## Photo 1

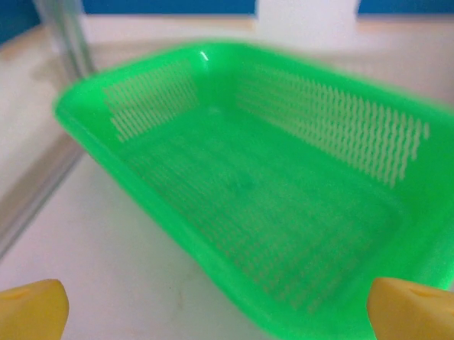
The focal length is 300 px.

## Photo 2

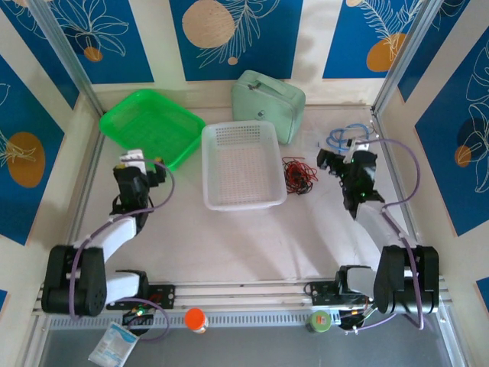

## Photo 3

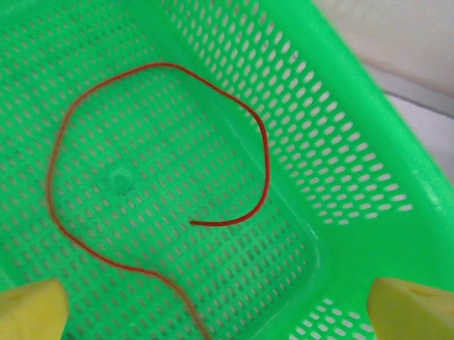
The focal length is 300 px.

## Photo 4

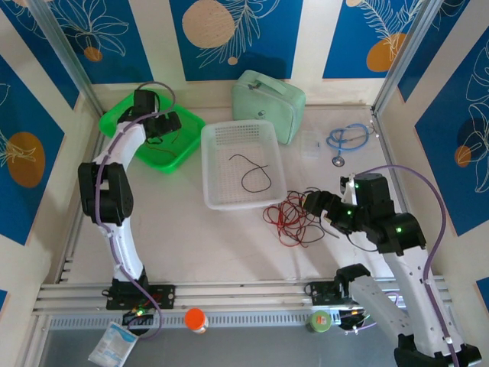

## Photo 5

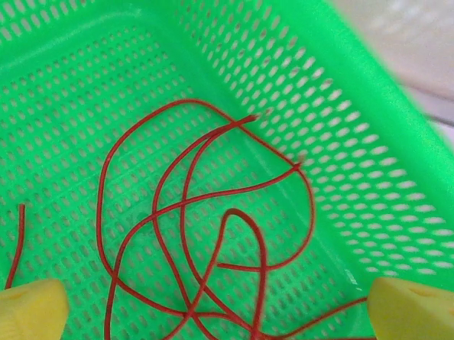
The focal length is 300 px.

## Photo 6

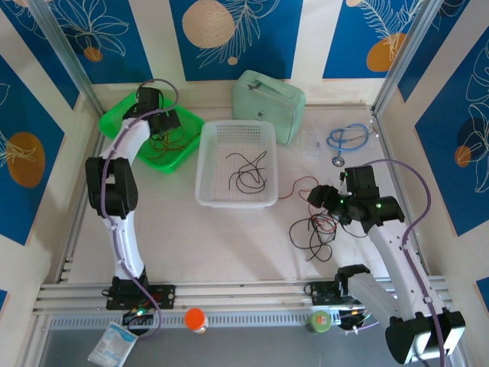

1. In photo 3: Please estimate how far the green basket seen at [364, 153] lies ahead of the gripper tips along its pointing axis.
about 9.4 cm
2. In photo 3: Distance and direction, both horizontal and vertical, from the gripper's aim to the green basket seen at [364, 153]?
right: 8.6 cm, then up: 1.3 cm
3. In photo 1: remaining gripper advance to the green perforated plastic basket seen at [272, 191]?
about 22.3 cm
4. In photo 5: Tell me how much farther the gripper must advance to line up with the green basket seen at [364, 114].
about 7.8 cm
